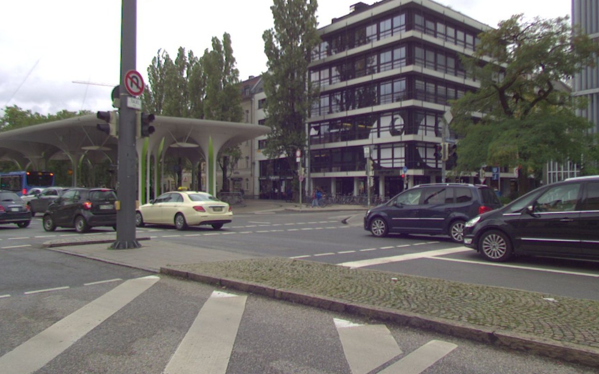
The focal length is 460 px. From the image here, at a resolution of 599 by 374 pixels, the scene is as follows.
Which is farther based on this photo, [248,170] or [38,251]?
[248,170]

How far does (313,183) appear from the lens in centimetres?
6234

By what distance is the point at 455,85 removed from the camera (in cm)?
5365

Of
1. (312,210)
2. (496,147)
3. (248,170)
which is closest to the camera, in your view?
(496,147)

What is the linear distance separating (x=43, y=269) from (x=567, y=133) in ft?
63.9

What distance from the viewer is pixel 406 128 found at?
49369mm

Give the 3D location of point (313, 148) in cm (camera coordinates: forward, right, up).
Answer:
(5991, 185, 484)

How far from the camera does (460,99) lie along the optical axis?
22.3 meters

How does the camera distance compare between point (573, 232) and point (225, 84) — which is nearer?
point (573, 232)

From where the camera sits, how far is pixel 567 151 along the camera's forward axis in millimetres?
19296

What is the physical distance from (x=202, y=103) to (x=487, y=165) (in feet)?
208

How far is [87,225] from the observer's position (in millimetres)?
15820

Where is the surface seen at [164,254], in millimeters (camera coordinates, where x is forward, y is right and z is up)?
(10006, -2850, -1397)

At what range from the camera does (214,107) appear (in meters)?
78.7

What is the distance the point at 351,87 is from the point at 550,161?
39571 millimetres

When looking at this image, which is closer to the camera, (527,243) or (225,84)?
(527,243)

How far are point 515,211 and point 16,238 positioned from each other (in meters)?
14.7

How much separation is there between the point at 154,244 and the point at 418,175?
39584 mm

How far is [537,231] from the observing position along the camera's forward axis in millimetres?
8679

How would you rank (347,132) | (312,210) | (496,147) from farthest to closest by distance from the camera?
(347,132), (312,210), (496,147)

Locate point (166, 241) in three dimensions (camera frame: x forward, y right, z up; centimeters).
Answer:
(1317, -372, -149)

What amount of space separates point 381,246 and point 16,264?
26.9 feet

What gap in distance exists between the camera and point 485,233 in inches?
479
